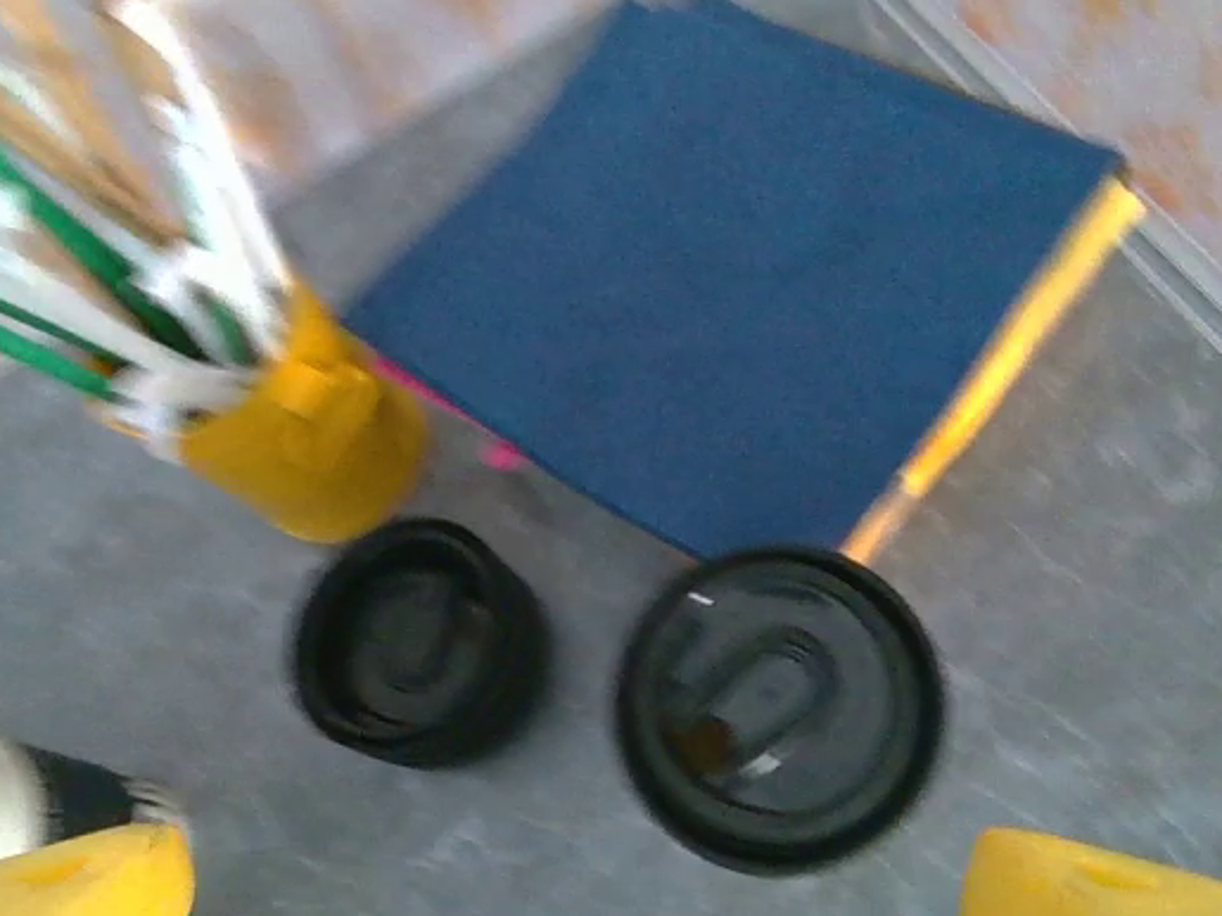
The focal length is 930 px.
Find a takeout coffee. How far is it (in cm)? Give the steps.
Pixel: (779, 713)
Edge pixels: (615, 713), (943, 713)
Apparent span = 943 − 615 = 328 px
Physical span ≈ 8.3 cm
Distance = focal length × physical span / apparent span = 930 × 8.3 / 328 = 23.5 cm
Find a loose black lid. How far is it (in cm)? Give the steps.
Pixel: (421, 639)
Edge pixels: (329, 568), (510, 739)
Apparent span = √((510 − 329)² + (739 − 568)²) = 249 px
Physical span ≈ 9.6 cm
Distance = focal length × physical span / apparent span = 930 × 9.6 / 249 = 35.9 cm
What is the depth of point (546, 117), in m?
0.394
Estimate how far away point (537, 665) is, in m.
0.357
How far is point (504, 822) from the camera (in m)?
0.367
